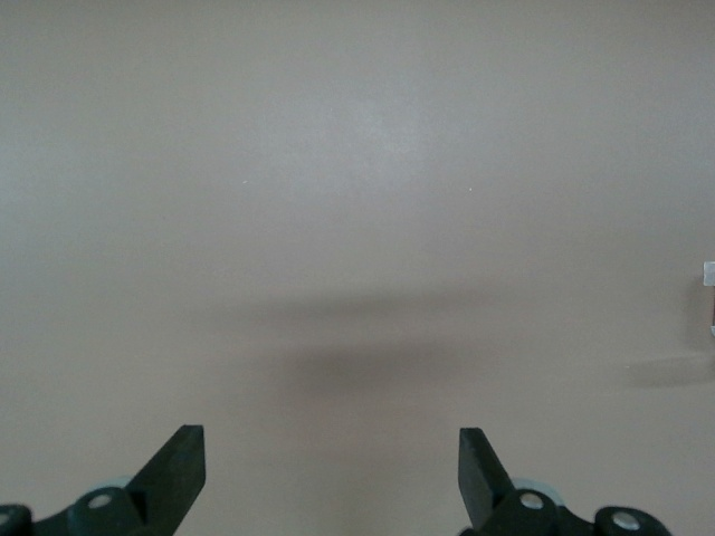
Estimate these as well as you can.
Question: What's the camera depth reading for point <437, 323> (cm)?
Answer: Maybe 55.2 centimeters.

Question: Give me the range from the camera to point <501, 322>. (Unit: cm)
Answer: Roughly 55.0 centimeters.

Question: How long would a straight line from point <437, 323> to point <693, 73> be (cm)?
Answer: Looks like 42.0 centimeters.

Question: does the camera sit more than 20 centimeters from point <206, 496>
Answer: Yes.

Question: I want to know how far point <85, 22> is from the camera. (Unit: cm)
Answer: The depth is 50.9 centimeters.

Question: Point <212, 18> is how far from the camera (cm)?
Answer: That's 50.5 centimeters.

